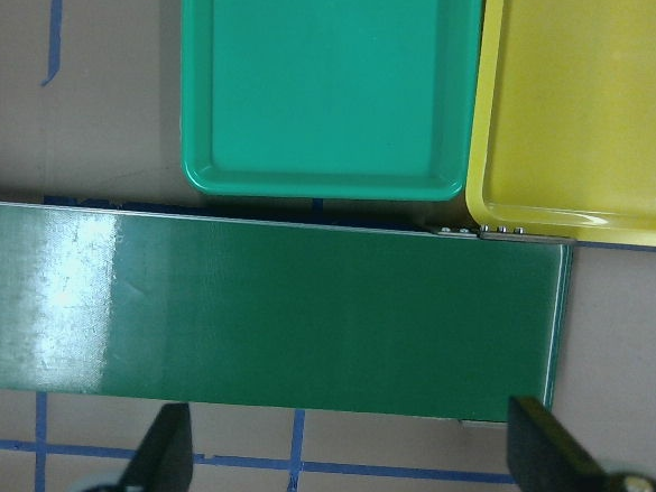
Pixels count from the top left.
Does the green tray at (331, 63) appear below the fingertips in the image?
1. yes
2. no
2. no
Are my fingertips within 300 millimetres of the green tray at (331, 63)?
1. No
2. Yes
1. No
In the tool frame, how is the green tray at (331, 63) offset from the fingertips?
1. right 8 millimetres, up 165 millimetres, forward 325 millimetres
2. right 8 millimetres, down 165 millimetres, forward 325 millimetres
1. right 8 millimetres, up 165 millimetres, forward 325 millimetres
